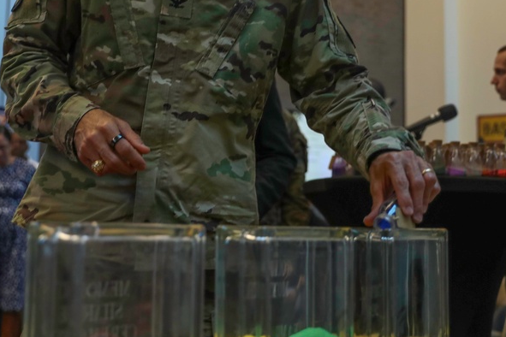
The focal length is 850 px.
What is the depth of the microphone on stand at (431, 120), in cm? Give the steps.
Edge pixels: (410, 132), (455, 105)
True size ≈ 20.1 cm
Apparent size = √((455 − 410)² + (132 − 105)²) = 52 px
Depth = focal length × true size ÷ apparent size = 850 × 20.1 ÷ 52 = 328.6 cm
